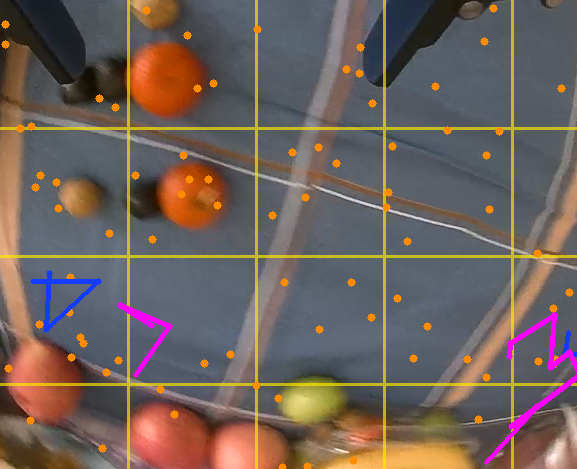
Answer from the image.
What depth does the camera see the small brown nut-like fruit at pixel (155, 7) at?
5.5 inches
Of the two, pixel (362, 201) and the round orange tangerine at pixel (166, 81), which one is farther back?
pixel (362, 201)
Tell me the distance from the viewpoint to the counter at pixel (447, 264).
9.2 inches
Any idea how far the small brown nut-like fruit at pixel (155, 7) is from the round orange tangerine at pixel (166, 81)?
1.7 inches
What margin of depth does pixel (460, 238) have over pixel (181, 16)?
2.6 inches
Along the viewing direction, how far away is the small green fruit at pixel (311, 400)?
10.0 inches
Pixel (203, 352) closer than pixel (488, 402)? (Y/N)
Y
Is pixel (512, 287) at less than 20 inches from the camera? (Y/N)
Y
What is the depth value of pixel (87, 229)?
8.2 inches
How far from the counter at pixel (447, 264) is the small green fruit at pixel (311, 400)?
5.6 inches
